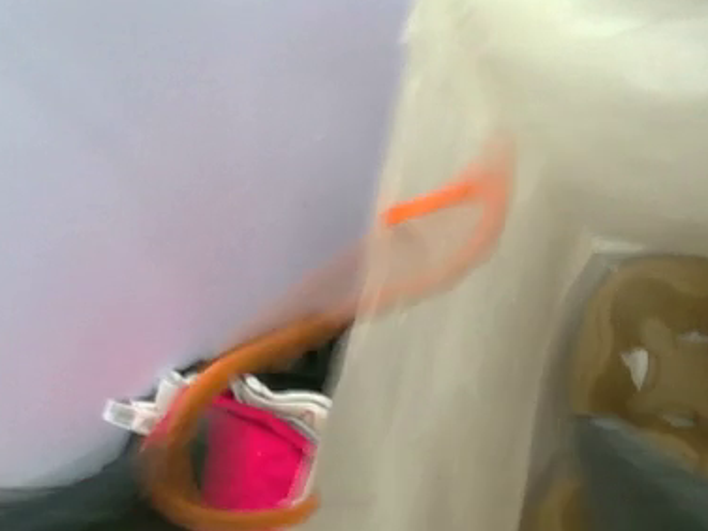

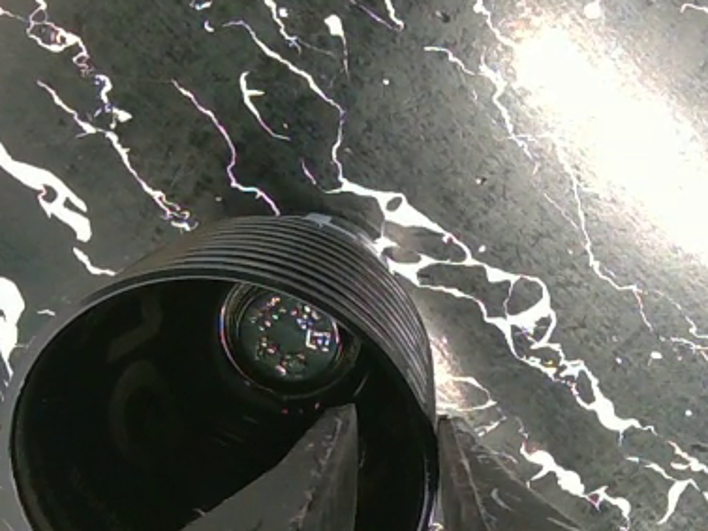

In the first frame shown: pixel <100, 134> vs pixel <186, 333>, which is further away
pixel <186, 333>

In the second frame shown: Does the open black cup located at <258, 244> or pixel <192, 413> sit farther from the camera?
pixel <192, 413>

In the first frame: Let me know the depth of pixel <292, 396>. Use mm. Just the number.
474

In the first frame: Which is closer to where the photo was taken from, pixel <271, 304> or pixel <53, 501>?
pixel <53, 501>

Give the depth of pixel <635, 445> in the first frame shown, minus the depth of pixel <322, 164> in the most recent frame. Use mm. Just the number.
-163

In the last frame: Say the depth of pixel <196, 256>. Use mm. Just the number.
149

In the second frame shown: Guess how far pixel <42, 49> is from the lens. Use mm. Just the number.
277

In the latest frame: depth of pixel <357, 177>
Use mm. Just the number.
279

